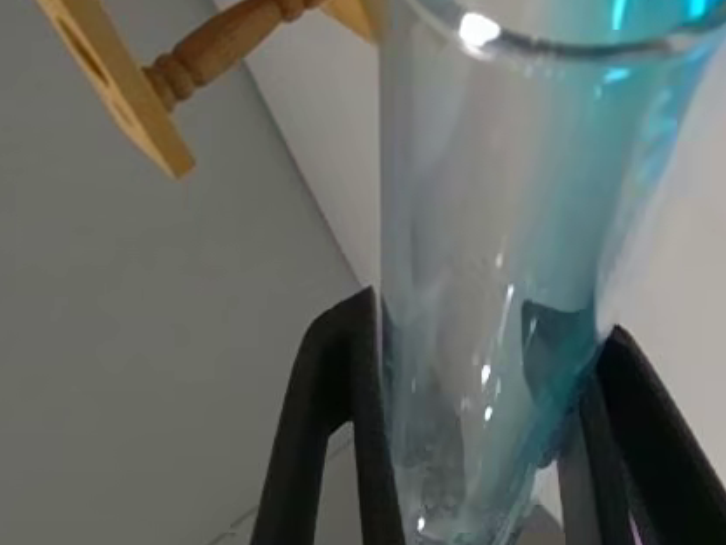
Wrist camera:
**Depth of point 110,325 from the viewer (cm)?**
Approximately 64.0 cm.

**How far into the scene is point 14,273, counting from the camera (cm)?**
Close to 59.1 cm.

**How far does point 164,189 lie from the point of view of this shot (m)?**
0.619 m from the camera.

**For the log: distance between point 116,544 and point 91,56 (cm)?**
Estimated: 48.1 cm.

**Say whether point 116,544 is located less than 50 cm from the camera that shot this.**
Nope

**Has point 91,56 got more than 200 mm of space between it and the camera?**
Yep

